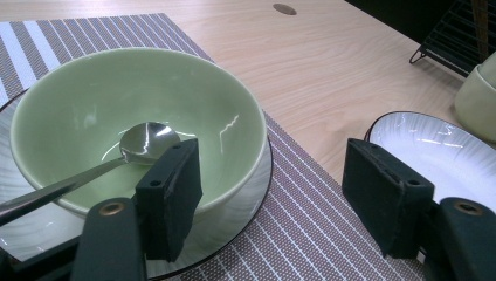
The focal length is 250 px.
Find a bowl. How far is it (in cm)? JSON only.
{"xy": [121, 88], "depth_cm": 17.1}
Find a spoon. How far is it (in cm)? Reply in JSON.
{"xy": [149, 138], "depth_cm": 16.7}
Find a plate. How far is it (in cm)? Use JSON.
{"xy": [50, 225], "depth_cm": 15.1}
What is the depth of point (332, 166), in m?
0.24
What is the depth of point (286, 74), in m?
0.34
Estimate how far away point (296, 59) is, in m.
0.37
